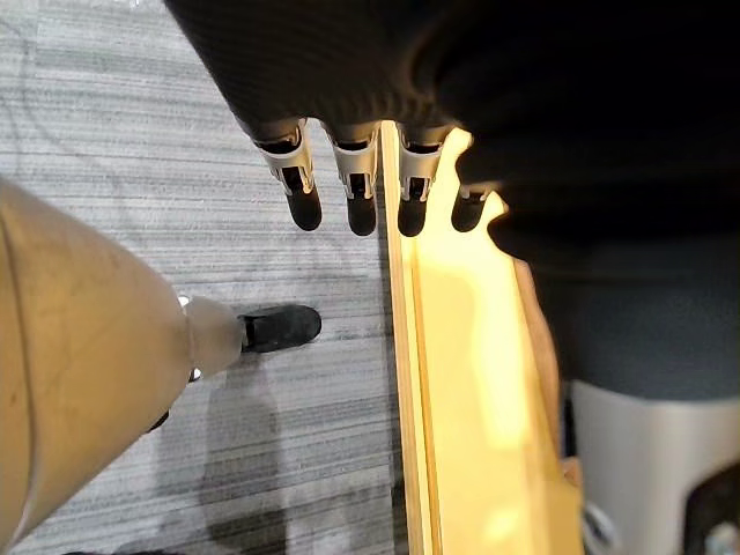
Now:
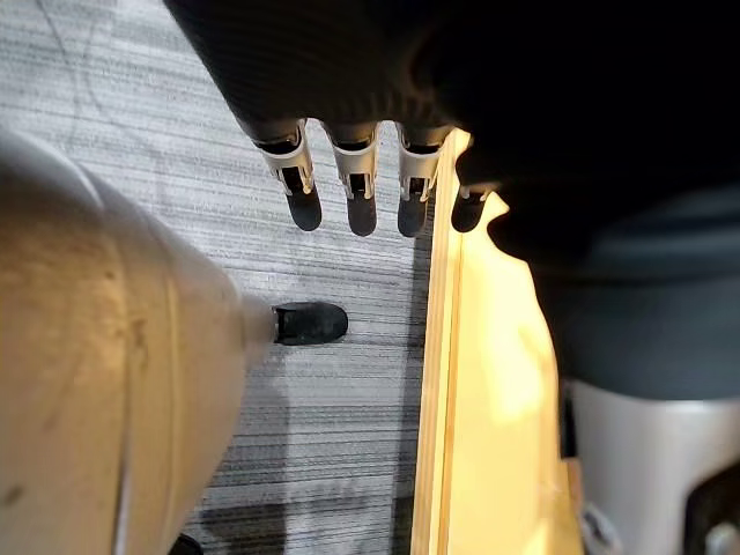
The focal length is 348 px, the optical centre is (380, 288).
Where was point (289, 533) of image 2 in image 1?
[292, 538]
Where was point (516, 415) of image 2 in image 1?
[492, 387]
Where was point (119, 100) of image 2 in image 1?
[53, 129]
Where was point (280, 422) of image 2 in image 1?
[266, 430]
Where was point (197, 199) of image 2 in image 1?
[147, 218]
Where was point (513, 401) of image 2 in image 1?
[487, 373]
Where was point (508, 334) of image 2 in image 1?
[473, 308]
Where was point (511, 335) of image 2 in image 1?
[476, 309]
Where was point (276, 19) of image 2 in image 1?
on the gripper
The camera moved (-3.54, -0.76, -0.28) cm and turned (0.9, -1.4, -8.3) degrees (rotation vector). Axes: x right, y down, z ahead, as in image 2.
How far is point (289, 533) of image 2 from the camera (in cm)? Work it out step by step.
Match in image 1: (292, 538)
Lens distortion: small
With the camera's turn undone = (292, 538) rotated by (-0.9, 1.4, 8.3) degrees = (264, 530)
Shift in x = 264 − 289 = -25 px
Pixels from centre = 264 − 380 = -116 px
Depth = (focal length × move right − pixels from centre × move ahead) ÷ shift = (348 × (-3.54) − (-116) × (-0.28)) ÷ (-25) = (-1231.92 − 32.48) ÷ (-25) = -1264.4 ÷ (-25) = 50.6 cm
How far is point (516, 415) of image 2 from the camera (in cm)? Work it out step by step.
Match in image 1: (492, 387)
Lens distortion: small
With the camera's turn undone = (492, 387) rotated by (-0.9, 1.4, 8.3) degrees = (486, 410)
Shift in x = 486 − 516 = -30 px
Pixels from centre = 486 − 380 = 106 px
Depth = (focal length × move right − pixels from centre × move ahead) ÷ shift = (348 × (-3.54) − 106 × (-0.28)) ÷ (-30) = (-1231.92 − (-29.68)) ÷ (-30) = -1202.24 ÷ (-30) = 40.1 cm
